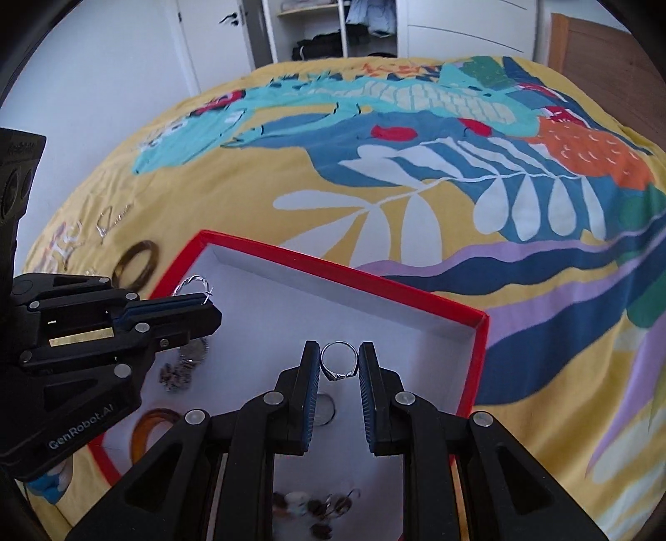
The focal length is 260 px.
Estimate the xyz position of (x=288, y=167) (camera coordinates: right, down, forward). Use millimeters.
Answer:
(-56, -130, 262)

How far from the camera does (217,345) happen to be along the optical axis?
0.533 feet

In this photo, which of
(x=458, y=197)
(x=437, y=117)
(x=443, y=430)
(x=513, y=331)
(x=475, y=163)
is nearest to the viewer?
(x=443, y=430)

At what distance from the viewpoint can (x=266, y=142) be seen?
31.3 cm

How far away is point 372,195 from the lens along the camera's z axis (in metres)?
0.22

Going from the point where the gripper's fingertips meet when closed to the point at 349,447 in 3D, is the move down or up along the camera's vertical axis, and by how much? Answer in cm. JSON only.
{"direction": "down", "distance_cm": 5.3}

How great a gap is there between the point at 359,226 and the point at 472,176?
0.455ft

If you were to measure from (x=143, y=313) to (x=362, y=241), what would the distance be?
0.509 feet

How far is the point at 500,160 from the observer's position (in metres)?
0.24

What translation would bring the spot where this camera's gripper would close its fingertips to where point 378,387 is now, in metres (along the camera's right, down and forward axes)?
(0.013, 0.001, -0.041)

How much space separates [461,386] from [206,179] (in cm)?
34.2

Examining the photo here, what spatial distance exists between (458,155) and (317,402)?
0.931ft

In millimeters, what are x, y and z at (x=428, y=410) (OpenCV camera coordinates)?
(29, 41, 72)

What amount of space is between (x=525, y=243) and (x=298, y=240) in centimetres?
19.2

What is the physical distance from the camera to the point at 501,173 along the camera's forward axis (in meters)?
0.23

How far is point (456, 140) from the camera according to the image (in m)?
0.27

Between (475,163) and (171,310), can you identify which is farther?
(475,163)

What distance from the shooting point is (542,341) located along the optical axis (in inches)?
5.10

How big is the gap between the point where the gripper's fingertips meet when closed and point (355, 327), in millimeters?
31

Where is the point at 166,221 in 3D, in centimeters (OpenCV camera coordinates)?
(-20.5, -7.4, 24.9)

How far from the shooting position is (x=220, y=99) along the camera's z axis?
569 millimetres

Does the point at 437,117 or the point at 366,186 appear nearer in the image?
the point at 366,186

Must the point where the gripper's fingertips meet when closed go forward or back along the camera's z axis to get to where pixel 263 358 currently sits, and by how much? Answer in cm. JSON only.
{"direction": "forward", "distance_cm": 2.5}

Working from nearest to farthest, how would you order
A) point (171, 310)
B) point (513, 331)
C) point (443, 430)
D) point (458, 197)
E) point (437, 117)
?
point (443, 430)
point (171, 310)
point (513, 331)
point (458, 197)
point (437, 117)

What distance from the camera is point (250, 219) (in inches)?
8.75

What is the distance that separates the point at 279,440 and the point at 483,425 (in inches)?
2.45

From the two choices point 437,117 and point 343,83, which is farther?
point 343,83
